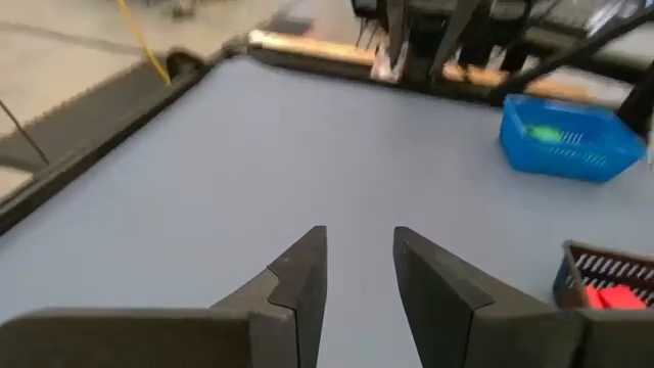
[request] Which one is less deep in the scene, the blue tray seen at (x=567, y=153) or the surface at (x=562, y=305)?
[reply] surface at (x=562, y=305)
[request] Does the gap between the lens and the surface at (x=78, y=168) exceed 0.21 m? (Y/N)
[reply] Y.
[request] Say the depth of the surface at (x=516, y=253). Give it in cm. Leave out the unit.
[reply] 34.2
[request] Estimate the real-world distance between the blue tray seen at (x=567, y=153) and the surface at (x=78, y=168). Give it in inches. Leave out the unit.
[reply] 23.5
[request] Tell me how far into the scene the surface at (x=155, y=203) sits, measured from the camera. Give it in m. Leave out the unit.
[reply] 0.355
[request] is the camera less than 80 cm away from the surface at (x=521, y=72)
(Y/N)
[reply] Y.
